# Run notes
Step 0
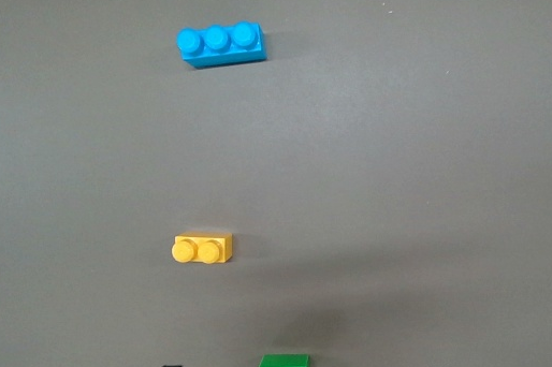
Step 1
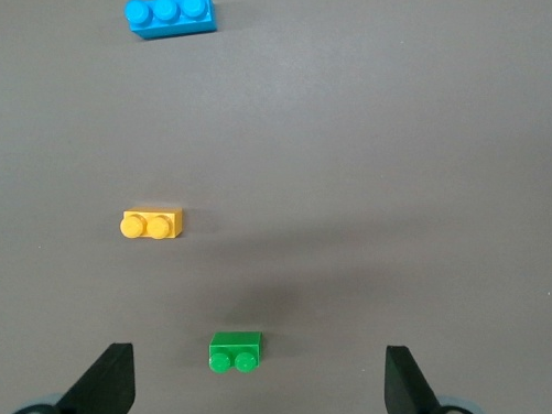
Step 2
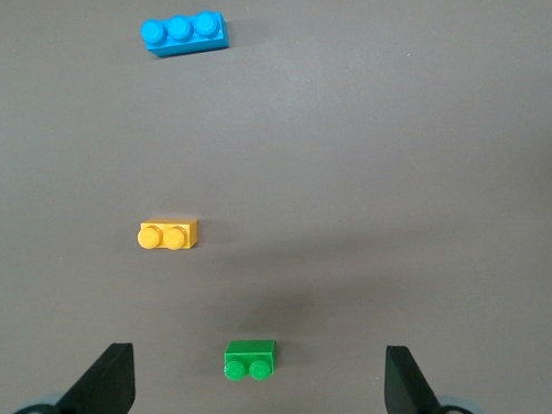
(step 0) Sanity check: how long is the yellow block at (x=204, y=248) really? 0.070 m
